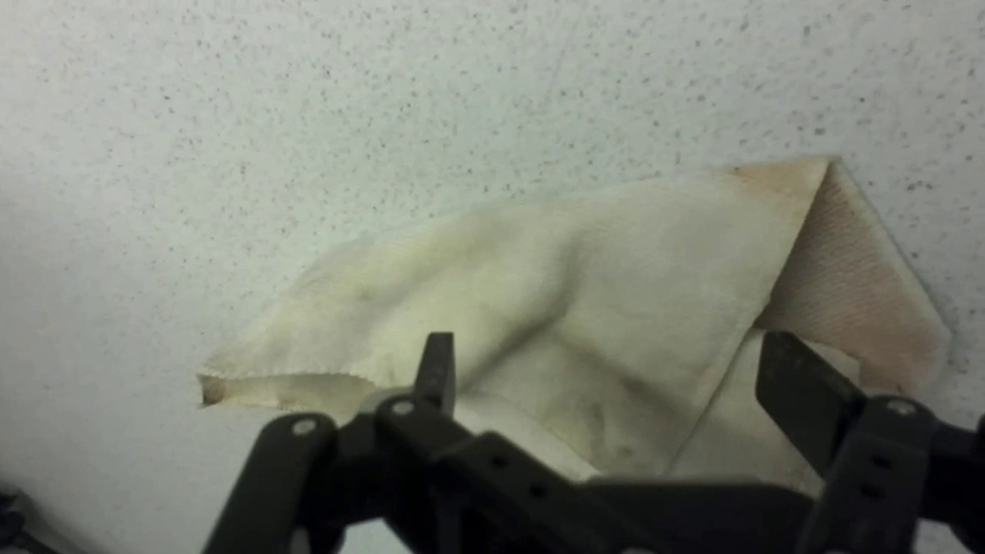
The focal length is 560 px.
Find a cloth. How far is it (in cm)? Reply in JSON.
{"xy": [596, 289], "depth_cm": 20.9}
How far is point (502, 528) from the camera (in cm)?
8.3
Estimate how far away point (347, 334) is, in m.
0.244
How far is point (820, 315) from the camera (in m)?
0.190
